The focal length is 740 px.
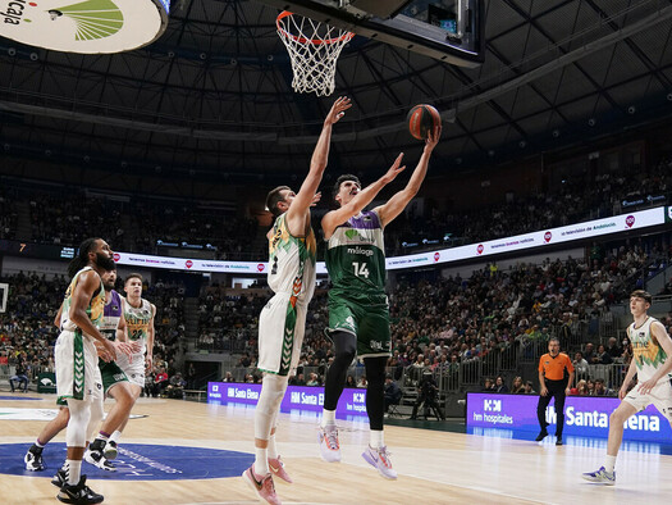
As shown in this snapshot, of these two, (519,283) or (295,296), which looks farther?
(519,283)

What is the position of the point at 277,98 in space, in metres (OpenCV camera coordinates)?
(-2.80, -7.36, 35.21)

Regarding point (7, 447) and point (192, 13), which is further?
point (192, 13)

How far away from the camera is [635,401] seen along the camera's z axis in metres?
7.58

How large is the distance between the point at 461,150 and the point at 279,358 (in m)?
31.8

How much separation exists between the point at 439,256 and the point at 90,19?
25594 millimetres

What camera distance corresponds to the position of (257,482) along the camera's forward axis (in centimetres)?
486

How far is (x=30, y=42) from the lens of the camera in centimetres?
1105

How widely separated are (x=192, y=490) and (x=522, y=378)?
17.2m

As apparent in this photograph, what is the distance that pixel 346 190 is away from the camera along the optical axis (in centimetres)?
602

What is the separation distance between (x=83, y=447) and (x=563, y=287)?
77.2ft

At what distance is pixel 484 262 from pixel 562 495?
28771 mm

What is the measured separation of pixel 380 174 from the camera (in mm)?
39171

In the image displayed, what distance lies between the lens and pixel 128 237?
4096 cm

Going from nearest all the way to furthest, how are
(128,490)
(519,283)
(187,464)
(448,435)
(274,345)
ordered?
(274,345)
(128,490)
(187,464)
(448,435)
(519,283)

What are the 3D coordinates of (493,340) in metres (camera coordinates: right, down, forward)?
(5.03, 2.80, 23.41)

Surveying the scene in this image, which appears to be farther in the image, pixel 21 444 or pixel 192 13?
pixel 192 13

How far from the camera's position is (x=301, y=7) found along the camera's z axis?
728 centimetres

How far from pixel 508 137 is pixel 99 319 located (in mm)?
28597

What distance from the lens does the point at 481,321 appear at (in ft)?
89.4

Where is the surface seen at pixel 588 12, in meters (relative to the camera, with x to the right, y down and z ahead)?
(8.37, -7.97, 24.25)

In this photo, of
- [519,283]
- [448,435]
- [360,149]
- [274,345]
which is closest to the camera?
[274,345]

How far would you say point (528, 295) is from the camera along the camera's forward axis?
2705 centimetres
